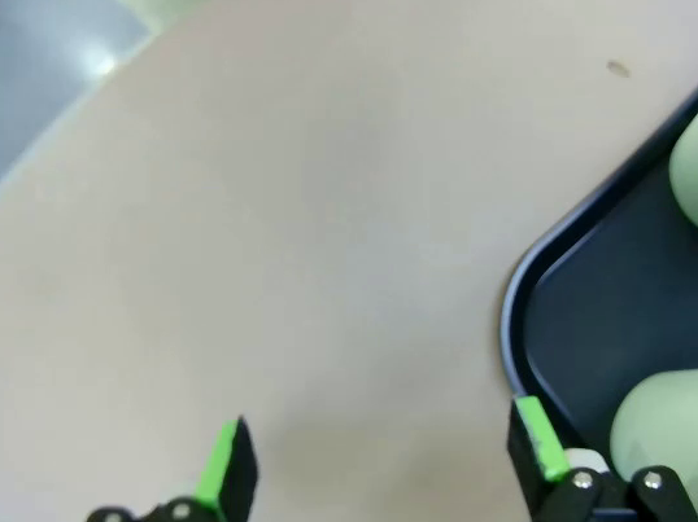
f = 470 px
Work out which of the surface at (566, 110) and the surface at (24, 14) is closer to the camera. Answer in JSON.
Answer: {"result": "surface at (566, 110)"}
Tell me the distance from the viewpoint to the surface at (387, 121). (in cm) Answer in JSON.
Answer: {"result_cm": 26.1}
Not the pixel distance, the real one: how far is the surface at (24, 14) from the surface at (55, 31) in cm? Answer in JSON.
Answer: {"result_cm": 32.4}
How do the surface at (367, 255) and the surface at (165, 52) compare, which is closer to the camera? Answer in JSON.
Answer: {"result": "surface at (367, 255)"}
